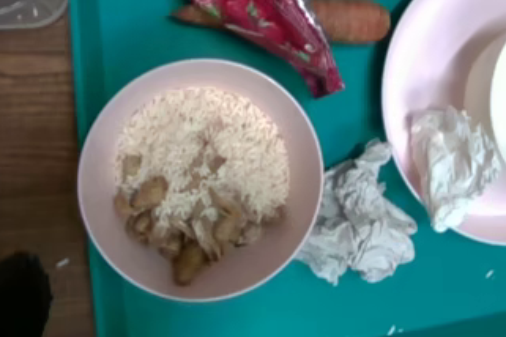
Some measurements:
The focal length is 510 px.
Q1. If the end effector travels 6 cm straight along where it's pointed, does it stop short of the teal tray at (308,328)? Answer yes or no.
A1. Yes

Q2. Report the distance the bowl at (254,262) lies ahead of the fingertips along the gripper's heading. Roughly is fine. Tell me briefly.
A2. Estimated 13 cm.

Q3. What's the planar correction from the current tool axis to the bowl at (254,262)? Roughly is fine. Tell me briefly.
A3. The gripper should go 2 cm left and 12 cm down.

